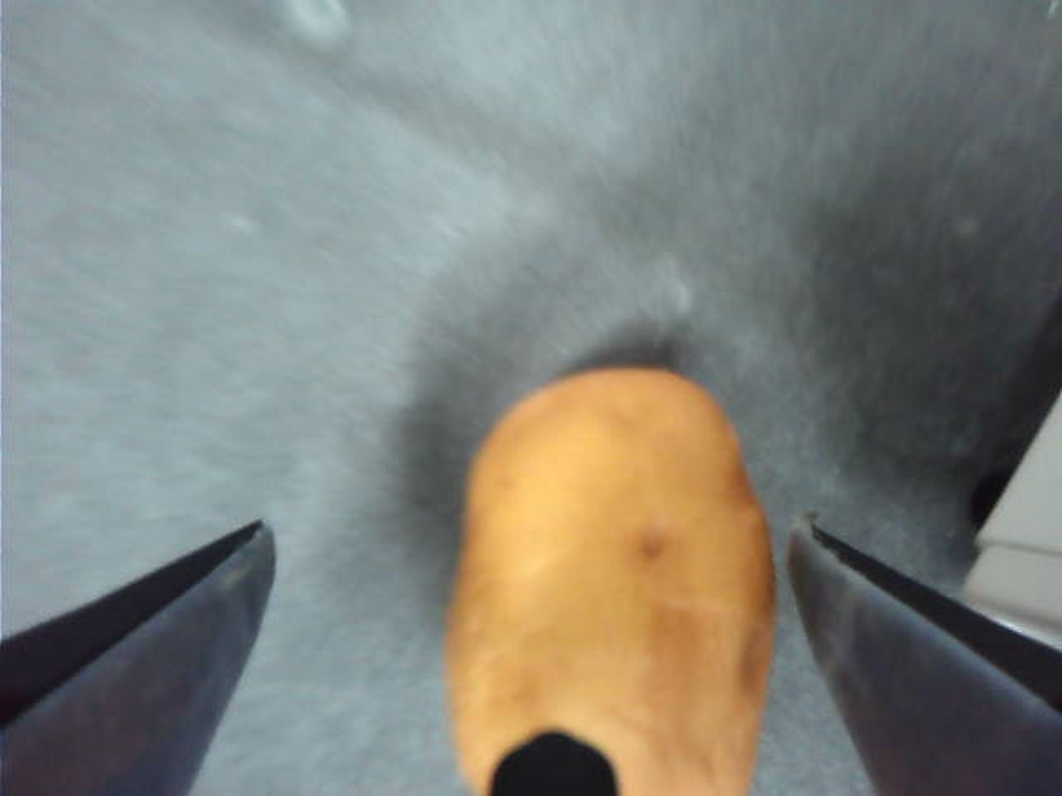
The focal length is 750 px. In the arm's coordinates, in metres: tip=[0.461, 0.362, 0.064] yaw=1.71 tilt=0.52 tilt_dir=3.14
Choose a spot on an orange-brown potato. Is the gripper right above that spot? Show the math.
Orange-brown potato: at (614, 606)
Where the gripper would land: (543, 539)
Error right in the image ≈ 0.010 m
Error up in the image ≈ -0.008 m
Image right, in the arm's axes = (cos(yaw), sin(yaw)) = (cos(1.71), sin(1.71)) = (-0.139, 0.990)
Image up, in the arm's axes = (-sin(yaw), cos(yaw)) = (-0.990, -0.139)
Move = error right × image right + error up × image up = 0.010 × (-0.139, 0.990) + (-0.008) × (-0.990, -0.139) = (0.007, 0.011) m
Target = tip + move = (0.461, 0.362) + (0.007, 0.011) = (0.468, 0.373) m
Distance to move = √(0.007² + 0.011²) = 0.013 m
Lined up (within 0.02 m)? 0.013 < 0.02, so yes
